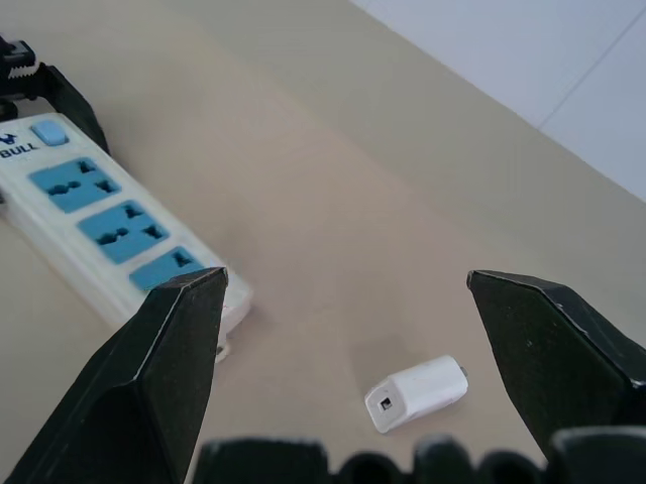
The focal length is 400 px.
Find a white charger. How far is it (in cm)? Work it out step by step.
Pixel: (427, 387)
Opposite edges: (406, 369), (426, 413)
Span in pixels = √((426 − 406)² + (413 − 369)²) = 48 px
Real span ≈ 2.8 cm
Distance from the camera = focal length × real span / span in pixels = 400 × 2.8 / 48 = 23.3 cm
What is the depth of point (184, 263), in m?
0.22
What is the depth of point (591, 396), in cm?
6.2
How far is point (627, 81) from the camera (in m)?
0.58
